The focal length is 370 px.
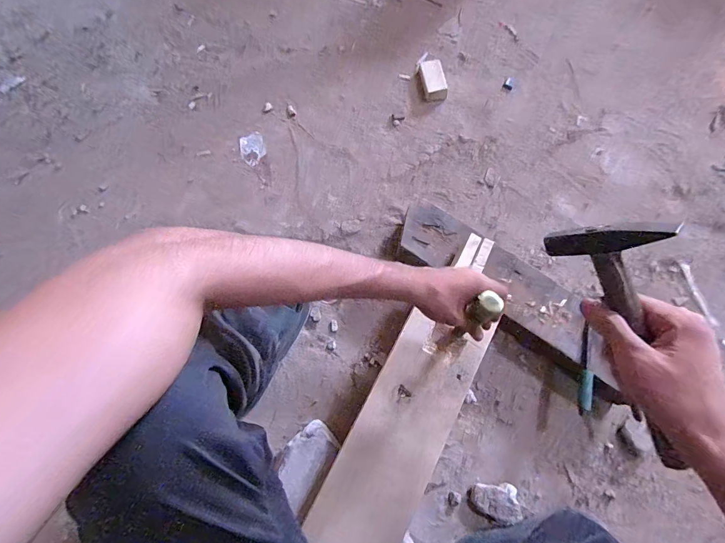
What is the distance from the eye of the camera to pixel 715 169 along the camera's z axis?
2.815ft

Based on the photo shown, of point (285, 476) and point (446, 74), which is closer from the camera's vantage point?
point (285, 476)

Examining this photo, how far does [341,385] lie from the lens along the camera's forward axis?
0.71 metres

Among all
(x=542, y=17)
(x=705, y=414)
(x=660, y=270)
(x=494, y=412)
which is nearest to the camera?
(x=705, y=414)

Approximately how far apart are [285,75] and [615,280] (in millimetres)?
860

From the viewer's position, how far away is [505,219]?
81.7 cm

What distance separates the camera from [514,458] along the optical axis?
0.68m

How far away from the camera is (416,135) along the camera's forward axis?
2.806 ft

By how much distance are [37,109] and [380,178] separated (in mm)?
798

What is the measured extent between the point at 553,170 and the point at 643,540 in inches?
29.08

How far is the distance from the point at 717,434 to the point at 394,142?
2.437 feet

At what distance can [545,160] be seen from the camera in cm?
86.0

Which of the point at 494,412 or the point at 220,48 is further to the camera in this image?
the point at 220,48

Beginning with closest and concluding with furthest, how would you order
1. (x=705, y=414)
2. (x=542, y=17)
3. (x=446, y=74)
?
(x=705, y=414) < (x=446, y=74) < (x=542, y=17)

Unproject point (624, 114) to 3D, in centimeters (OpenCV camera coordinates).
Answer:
(63.1, -38.0, 88.9)

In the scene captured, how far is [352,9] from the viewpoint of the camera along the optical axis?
0.98 metres

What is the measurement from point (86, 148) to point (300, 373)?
0.71 meters

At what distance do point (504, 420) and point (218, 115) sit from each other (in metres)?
0.91

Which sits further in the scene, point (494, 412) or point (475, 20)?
point (475, 20)

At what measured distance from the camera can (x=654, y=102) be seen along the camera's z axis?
90.3 centimetres

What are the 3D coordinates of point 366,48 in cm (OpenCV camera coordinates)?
(1.0, -56.5, 93.0)

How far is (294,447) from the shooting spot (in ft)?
2.00

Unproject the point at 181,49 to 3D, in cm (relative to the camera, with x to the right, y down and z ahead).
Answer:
(-44.8, -55.0, 90.6)
